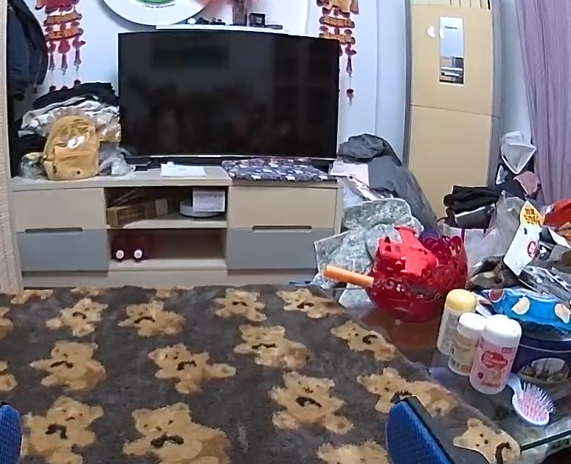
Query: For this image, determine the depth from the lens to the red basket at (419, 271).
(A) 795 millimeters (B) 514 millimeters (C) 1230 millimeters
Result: A
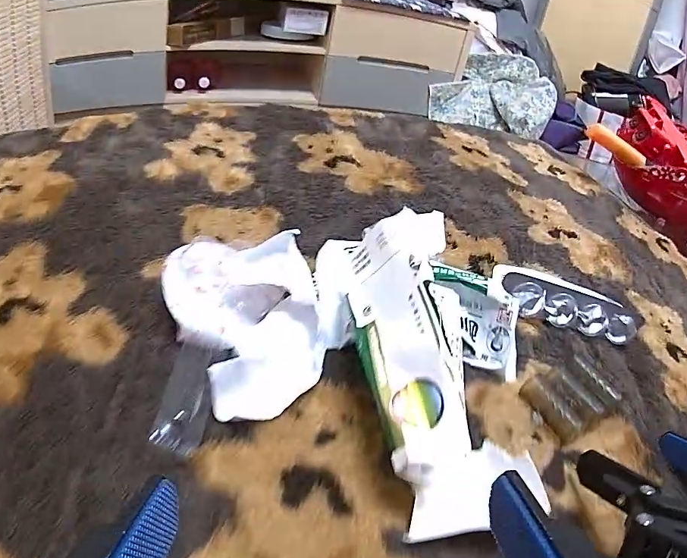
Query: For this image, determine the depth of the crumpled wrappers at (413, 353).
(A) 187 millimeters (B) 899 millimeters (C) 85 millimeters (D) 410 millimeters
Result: A
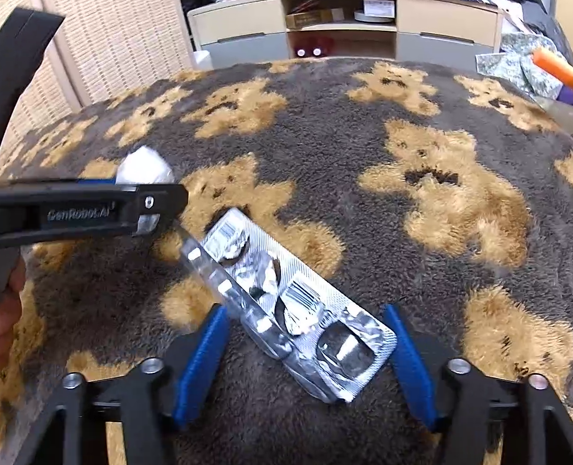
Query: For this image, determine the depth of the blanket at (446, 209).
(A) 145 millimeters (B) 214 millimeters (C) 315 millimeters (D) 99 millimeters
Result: A
